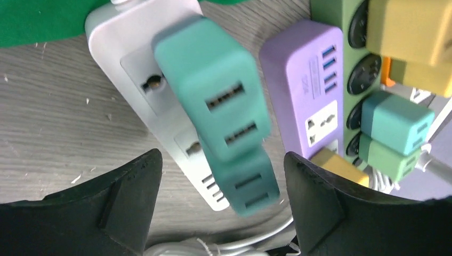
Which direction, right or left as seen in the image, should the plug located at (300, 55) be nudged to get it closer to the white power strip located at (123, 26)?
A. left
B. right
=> A
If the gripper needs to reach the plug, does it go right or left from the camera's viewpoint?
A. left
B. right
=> B
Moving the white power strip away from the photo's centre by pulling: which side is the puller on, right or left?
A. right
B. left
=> B
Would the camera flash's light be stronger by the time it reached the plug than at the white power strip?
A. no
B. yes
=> A
